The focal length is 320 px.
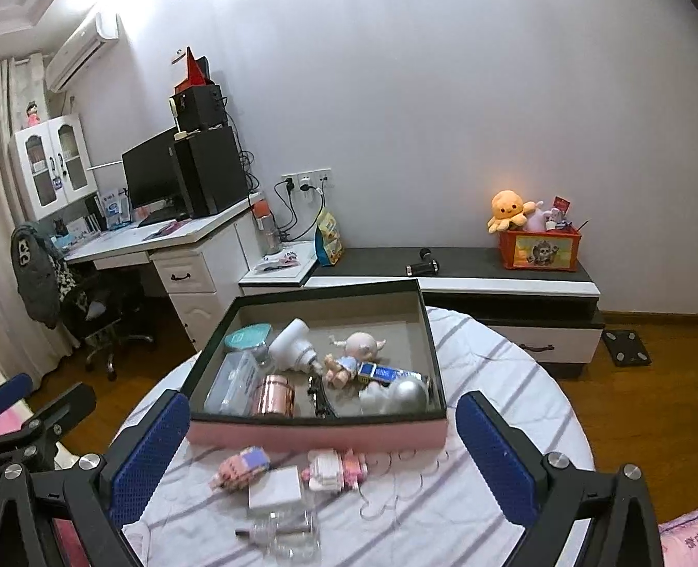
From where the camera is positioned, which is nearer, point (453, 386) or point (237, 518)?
point (237, 518)

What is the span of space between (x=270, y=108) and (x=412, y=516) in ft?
4.999

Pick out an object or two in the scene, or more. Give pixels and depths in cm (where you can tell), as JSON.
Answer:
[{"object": "low dark-topped cabinet", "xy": [456, 275], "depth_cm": 116.3}, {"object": "round striped table", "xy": [430, 543], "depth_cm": 18.5}, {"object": "copper tin", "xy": [274, 397], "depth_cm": 30.3}, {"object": "teal-lidded jar", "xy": [246, 337], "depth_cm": 41.1}, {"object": "clear glass bottle", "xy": [283, 530]}, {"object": "white square box", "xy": [274, 487], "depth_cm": 23.5}]

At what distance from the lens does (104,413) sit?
1209 millimetres

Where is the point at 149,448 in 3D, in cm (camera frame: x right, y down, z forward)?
(-5.6, 4.6, 6.8)

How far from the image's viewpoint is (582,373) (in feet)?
3.531

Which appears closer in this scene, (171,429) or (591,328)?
(171,429)

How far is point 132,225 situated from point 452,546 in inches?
86.19

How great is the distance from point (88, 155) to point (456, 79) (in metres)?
2.454

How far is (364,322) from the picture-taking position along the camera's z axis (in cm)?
46.1

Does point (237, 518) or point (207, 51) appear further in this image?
point (207, 51)

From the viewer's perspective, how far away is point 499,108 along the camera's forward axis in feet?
3.427

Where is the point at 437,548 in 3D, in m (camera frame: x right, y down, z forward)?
(0.076, 0.206, 0.180)

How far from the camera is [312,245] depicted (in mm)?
1506

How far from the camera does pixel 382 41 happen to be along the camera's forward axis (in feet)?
3.355

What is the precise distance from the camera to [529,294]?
3.272ft

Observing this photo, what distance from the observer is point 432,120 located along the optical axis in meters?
1.152

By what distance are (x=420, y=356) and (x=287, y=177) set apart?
1263 millimetres
